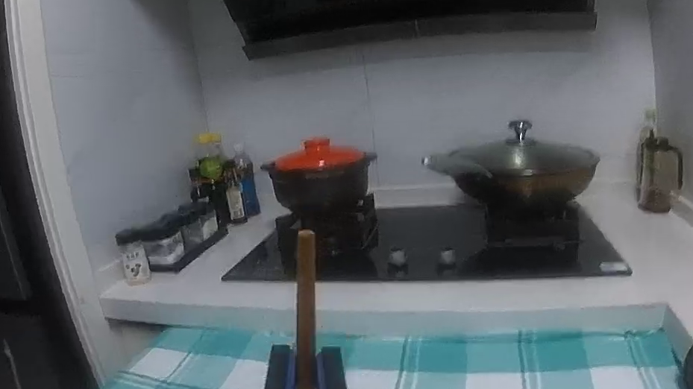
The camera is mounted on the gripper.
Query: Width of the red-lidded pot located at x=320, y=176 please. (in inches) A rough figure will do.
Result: About 8 in.
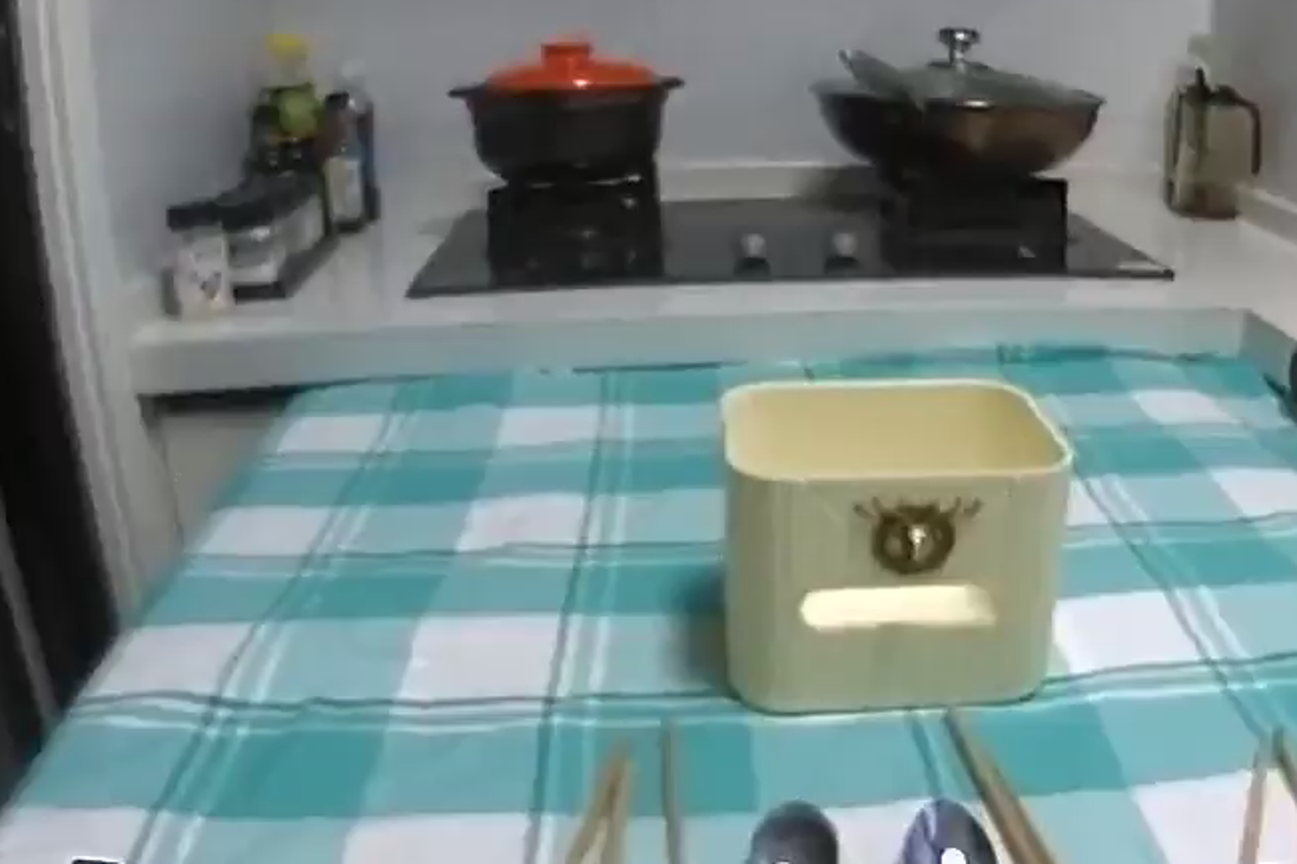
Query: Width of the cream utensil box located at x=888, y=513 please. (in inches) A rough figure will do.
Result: About 6 in.
